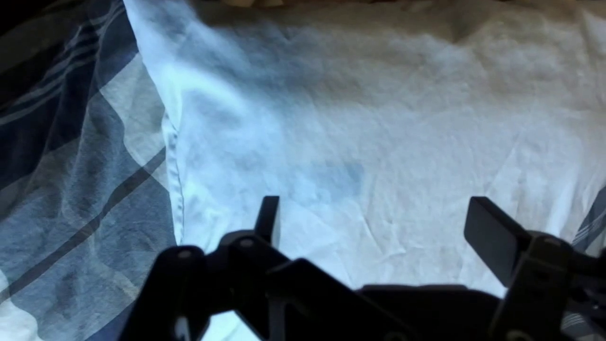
**What depth would a depth sensor at the camera report for point [47, 22] (inches)? Round it. Answer in JSON.**
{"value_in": 10}

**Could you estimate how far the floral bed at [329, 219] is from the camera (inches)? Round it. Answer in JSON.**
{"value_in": null}

**Find the depth of the broad white cloth pillow at [378, 142]. Report lengths in inches. Round it. Answer in JSON.**
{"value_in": 8}

